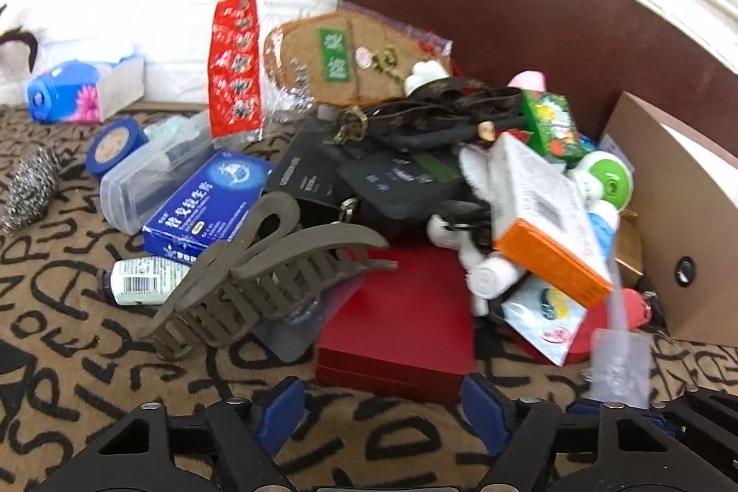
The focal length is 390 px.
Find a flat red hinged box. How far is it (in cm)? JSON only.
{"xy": [396, 321], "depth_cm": 17.8}
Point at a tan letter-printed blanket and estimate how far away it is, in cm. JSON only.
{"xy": [60, 331], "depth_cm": 15.7}
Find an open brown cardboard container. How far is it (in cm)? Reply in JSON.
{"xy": [701, 243], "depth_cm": 23.4}
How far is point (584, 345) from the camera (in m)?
0.210
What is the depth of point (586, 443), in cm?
8.1
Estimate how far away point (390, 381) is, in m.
0.174
